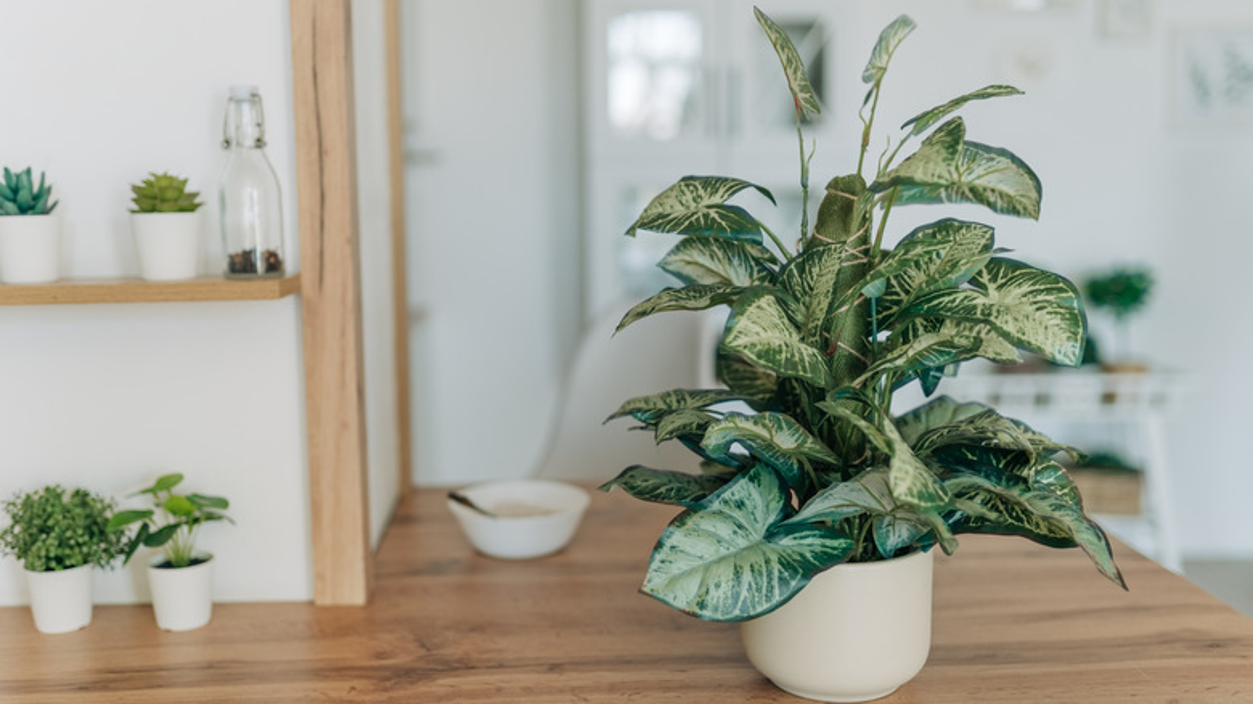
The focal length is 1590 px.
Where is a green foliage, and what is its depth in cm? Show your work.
Location: (853, 368)
Endpoints: (742, 619), (964, 94)
Size in pixels = sqrt((964 - 742)^2 + (619 - 94)^2) = 570 px
Physical size ≈ 49.1 cm
Depth = focal length * physical size / size in pixels = 1590 * 49.1 / 570 = 137.0 cm
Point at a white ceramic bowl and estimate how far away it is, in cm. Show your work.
Location: (521, 516)
Endpoints: (458, 521), (587, 507)
Size in pixels = sqrt((587 - 458)^2 + (521 - 507)^2) = 130 px
Physical size ≈ 14.6 cm
Depth = focal length * physical size / size in pixels = 1590 * 14.6 / 130 = 178.6 cm
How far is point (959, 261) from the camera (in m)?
1.349
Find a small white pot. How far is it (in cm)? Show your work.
Location: (182, 593)
Endpoints: (177, 629), (201, 555)
Size in pixels = sqrt((201 - 177)^2 + (629 - 555)^2) = 78 px
Physical size ≈ 7.7 cm
Depth = focal length * physical size / size in pixels = 1590 * 7.7 / 78 = 157.0 cm
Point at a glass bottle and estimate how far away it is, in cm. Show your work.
Location: (249, 192)
Endpoints: (241, 85), (254, 277)
Size in pixels = sqrt((254 - 241)^2 + (277 - 85)^2) = 192 px
Physical size ≈ 18.8 cm
Depth = focal length * physical size / size in pixels = 1590 * 18.8 / 192 = 155.7 cm
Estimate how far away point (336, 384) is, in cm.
161.7
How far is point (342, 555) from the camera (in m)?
1.632
